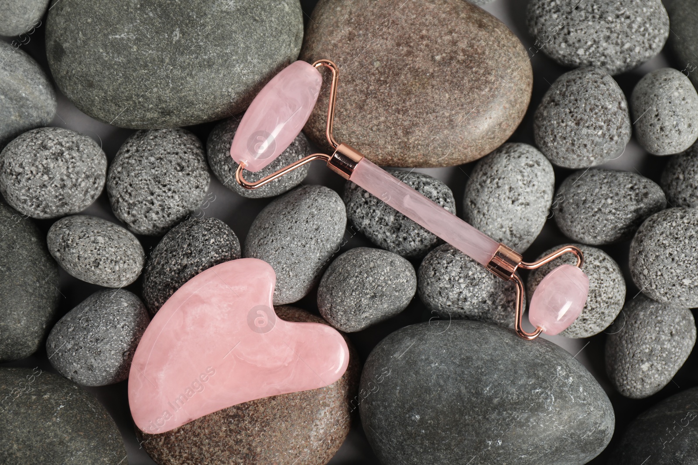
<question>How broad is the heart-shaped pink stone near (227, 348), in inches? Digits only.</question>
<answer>1.9</answer>
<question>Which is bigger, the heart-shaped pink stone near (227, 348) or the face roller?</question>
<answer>face roller</answer>
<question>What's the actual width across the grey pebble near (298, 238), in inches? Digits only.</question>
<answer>1.3</answer>
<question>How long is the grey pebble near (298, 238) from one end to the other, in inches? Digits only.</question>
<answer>1.9</answer>
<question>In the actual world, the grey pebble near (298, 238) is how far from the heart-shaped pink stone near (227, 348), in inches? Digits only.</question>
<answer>1.9</answer>
